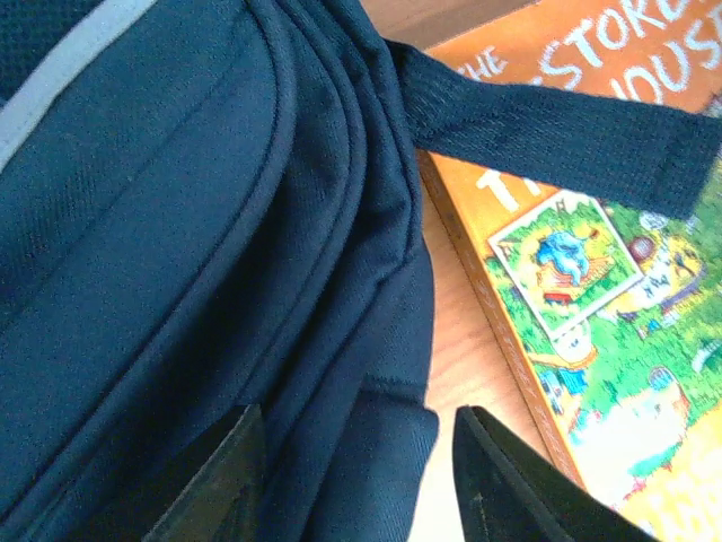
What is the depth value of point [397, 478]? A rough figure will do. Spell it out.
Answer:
Eleven centimetres.
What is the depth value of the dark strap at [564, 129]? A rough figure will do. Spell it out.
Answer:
Eleven centimetres.
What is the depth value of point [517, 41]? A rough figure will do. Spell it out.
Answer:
Fourteen centimetres.
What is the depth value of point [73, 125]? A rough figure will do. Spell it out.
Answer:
Nine centimetres.
